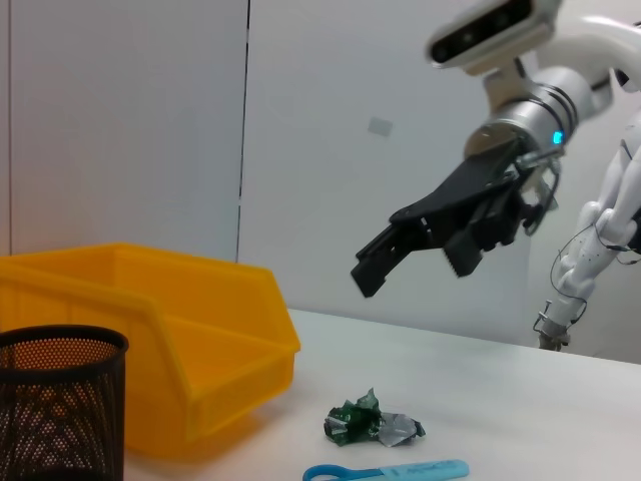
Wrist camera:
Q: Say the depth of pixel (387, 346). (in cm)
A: Roughly 73.3 cm from the viewpoint.
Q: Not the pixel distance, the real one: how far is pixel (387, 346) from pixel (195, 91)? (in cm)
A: That's roughly 38.7 cm.
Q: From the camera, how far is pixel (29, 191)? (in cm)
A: I'd estimate 52.6 cm.
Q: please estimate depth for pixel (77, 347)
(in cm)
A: Close to 39.1 cm.
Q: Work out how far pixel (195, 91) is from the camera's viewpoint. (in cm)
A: The camera is 74.7 cm from pixel (195, 91).
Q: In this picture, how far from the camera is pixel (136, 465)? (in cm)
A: Around 42.9 cm.
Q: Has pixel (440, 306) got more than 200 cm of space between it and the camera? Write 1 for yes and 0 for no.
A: 0
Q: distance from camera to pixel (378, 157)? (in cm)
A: Roughly 81.6 cm.
